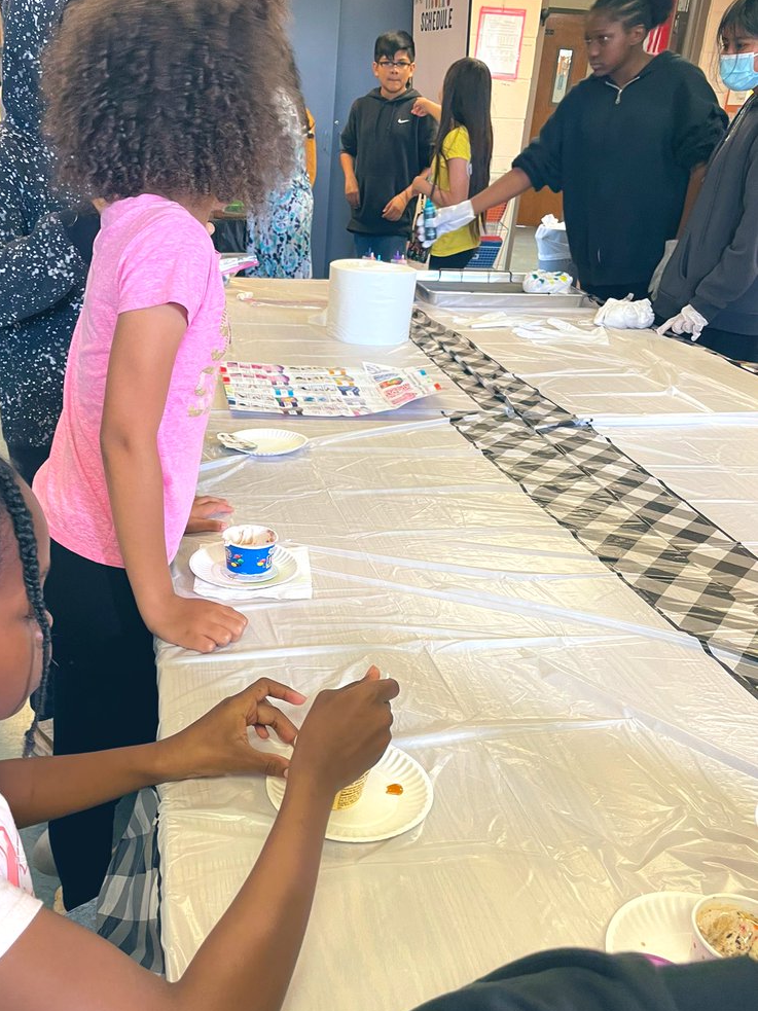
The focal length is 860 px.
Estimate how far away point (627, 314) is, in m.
2.26
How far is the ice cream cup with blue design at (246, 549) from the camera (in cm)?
102.6
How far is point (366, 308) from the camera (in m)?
2.01
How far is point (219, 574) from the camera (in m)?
1.04
